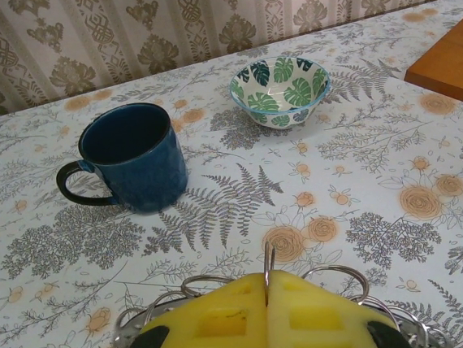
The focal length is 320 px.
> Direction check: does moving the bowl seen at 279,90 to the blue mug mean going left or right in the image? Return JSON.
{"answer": "left"}
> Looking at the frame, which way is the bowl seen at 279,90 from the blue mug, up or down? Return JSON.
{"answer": "up"}
